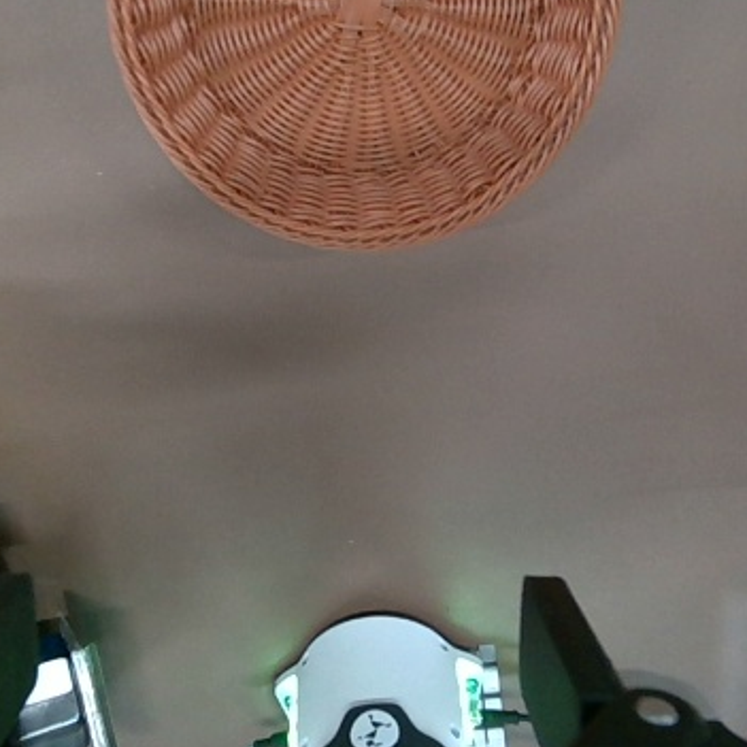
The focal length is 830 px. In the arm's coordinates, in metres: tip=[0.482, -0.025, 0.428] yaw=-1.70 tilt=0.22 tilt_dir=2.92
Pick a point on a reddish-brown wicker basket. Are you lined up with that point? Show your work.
Reddish-brown wicker basket: pixel (362, 5)
Spot straight below the gripper: (335, 165)
Error right in the picture ≈ 0.018 m
Error up in the picture ≈ 0.099 m
Picture right, in the arm's axes = (cos(yaw), sin(yaw)) = (cos(-1.70), sin(-1.70)) = (-0.129, -0.992)
Picture up, in the arm's axes = (-sin(yaw), cos(yaw)) = (0.992, -0.129)
Move = error right · picture right + error up · picture up = 0.018 · (-0.129, -0.992) + 0.099 · (0.992, -0.129) = (0.096, -0.031) m
Target = tip + move = (0.482, -0.025) + (0.096, -0.031) = (0.578, -0.056) m
Distance to move = √(0.096² + (-0.031)²) = 0.101 m
Lined up (within 0.02 m)? 0.101 ≥ 0.02, so no
